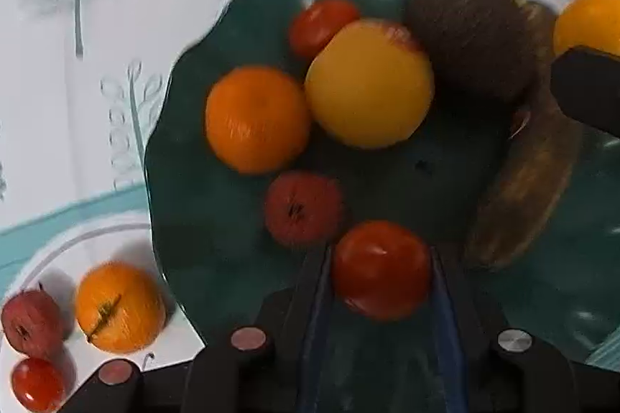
open gripper how much for the small orange near (258, 121)? Answer in mm. Reply in plain English.

44 millimeters wide.

Compute the depth of the small red tomato near (382, 269) in camera coordinates. Answer in mm. Reply in plain English.

107 millimeters.

The small red tomato near (382, 269) — how wide is it in reality? Answer in mm. Reply in plain English.

25 millimeters

